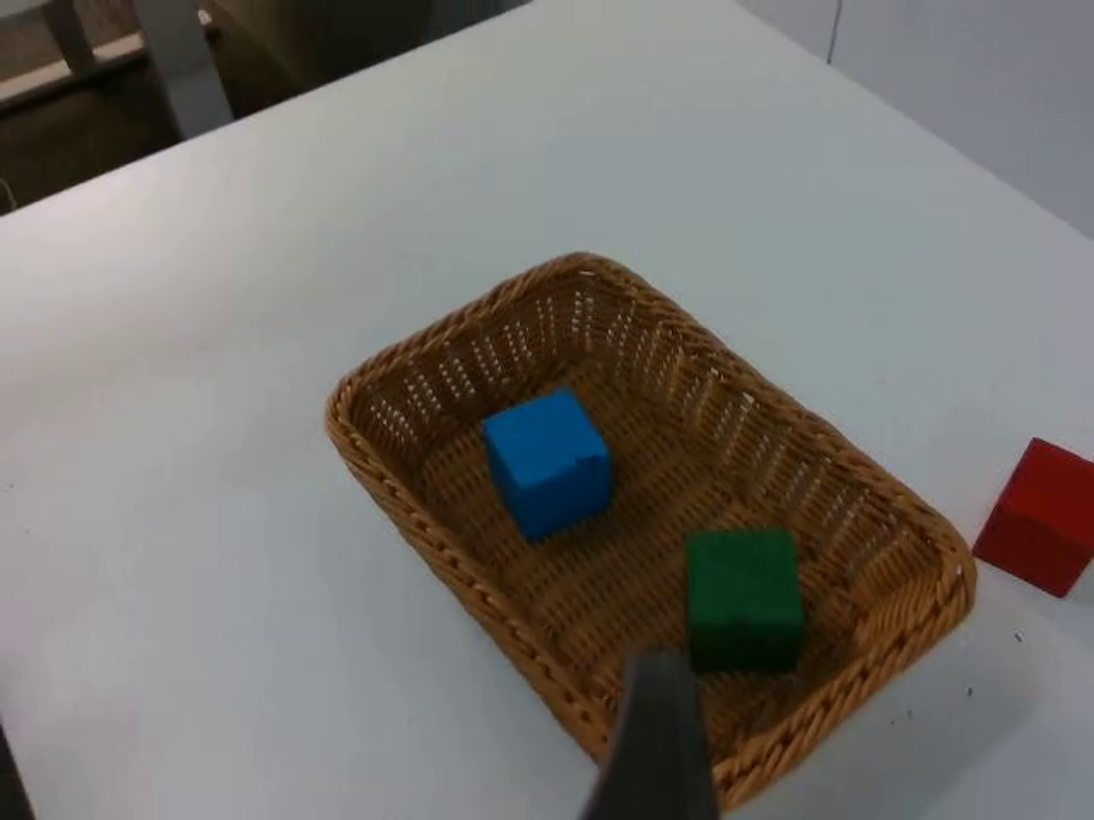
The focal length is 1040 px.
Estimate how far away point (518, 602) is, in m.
0.523
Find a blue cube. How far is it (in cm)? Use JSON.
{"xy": [549, 460], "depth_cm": 51.3}
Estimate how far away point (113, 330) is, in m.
0.663
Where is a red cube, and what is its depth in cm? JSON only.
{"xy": [1038, 530], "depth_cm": 49.9}
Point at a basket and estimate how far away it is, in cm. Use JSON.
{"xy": [711, 448], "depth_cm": 56.3}
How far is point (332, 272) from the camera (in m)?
0.687
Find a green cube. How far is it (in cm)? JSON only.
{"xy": [746, 614], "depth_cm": 45.5}
